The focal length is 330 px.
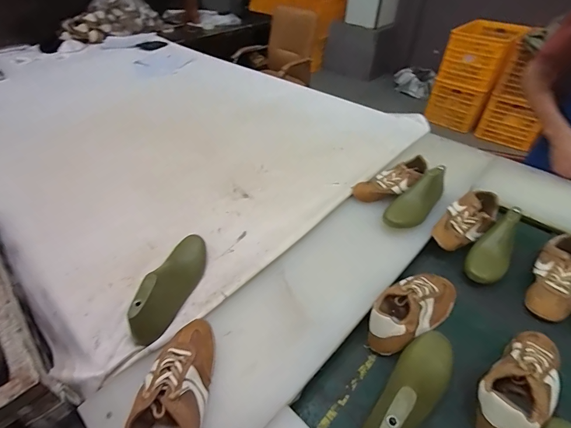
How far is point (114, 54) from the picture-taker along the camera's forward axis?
2011 millimetres

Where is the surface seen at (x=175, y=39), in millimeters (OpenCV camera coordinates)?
(-803, -1264, 2334)

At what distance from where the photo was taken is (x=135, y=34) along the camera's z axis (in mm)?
2107

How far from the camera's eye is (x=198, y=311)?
25.91 inches

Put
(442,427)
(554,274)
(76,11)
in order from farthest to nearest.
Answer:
(76,11) → (554,274) → (442,427)

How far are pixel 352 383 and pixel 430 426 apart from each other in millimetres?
140

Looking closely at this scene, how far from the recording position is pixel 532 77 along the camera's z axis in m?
1.127

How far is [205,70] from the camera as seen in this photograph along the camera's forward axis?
69.13 inches

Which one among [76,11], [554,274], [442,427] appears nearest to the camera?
[442,427]

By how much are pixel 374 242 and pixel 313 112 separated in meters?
0.832

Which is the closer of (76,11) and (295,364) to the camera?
(295,364)

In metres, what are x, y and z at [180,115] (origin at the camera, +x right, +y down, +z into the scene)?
(-0.375, -0.351, 1.146)

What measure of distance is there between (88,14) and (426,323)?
240.9cm

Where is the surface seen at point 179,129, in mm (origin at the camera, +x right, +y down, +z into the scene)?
(-357, -283, 1083)

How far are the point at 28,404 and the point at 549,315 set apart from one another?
0.985 m

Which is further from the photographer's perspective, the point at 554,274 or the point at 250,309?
the point at 554,274

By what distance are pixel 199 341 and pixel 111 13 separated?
2.275m

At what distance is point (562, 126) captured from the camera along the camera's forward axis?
110.5 centimetres

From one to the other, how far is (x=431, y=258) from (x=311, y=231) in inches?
12.13

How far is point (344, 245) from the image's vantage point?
81.0 centimetres

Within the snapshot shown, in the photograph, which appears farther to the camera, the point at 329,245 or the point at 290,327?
the point at 329,245

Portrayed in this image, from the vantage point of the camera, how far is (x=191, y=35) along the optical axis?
2352mm

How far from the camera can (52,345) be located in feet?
2.098
